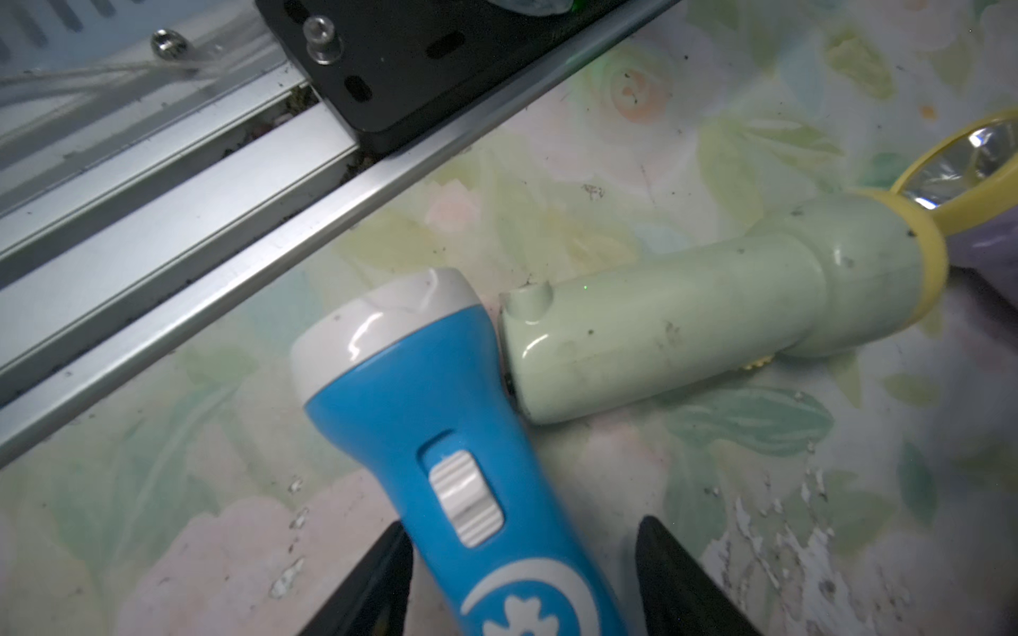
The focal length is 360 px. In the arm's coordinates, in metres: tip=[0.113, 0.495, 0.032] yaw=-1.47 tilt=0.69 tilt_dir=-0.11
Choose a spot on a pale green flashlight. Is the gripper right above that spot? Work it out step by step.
Pale green flashlight: at (716, 309)
Where the gripper would land: (515, 533)
Error right in the image: about 0.052 m
Error up in the image: about 0.055 m
Image right, in the arm's axes = (cos(yaw), sin(yaw)) = (cos(-1.47), sin(-1.47)) = (0.101, -0.995)
Image up, in the arm's axes = (-sin(yaw), cos(yaw)) = (0.995, 0.101)
Move = error right * image right + error up * image up = 0.052 * (0.101, -0.995) + 0.055 * (0.995, 0.101) = (0.060, -0.046) m
Target = tip + move = (0.113, 0.495) + (0.060, -0.046) = (0.173, 0.449) m
Length of the move = sqrt(0.060^2 + (-0.046)^2) = 0.076 m
Lined up (within 0.02 m)? 0.076 >= 0.02, so no
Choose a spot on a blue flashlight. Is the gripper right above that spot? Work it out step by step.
Blue flashlight: at (441, 441)
Where the gripper would land: (515, 533)
Error right in the image: about -0.020 m
Error up in the image: about 0.023 m
Image right, in the arm's axes = (cos(yaw), sin(yaw)) = (cos(-1.47), sin(-1.47)) = (0.101, -0.995)
Image up, in the arm's axes = (-sin(yaw), cos(yaw)) = (0.995, 0.101)
Move = error right * image right + error up * image up = -0.020 * (0.101, -0.995) + 0.023 * (0.995, 0.101) = (0.021, 0.022) m
Target = tip + move = (0.113, 0.495) + (0.021, 0.022) = (0.134, 0.517) m
Length of the move = sqrt(0.021^2 + 0.022^2) = 0.030 m
Lined up (within 0.02 m)? 0.030 >= 0.02, so no
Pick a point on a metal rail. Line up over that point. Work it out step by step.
Metal rail: at (166, 249)
Where the gripper would land: (515, 533)
Error right in the image: about -0.112 m
Error up in the image: about 0.077 m
Image right, in the arm's axes = (cos(yaw), sin(yaw)) = (cos(-1.47), sin(-1.47)) = (0.101, -0.995)
Image up, in the arm's axes = (-sin(yaw), cos(yaw)) = (0.995, 0.101)
Move = error right * image right + error up * image up = -0.112 * (0.101, -0.995) + 0.077 * (0.995, 0.101) = (0.065, 0.119) m
Target = tip + move = (0.113, 0.495) + (0.065, 0.119) = (0.178, 0.614) m
Length of the move = sqrt(0.065^2 + 0.119^2) = 0.136 m
Lined up before the move (within 0.02 m)? 0.136 >= 0.02, so no
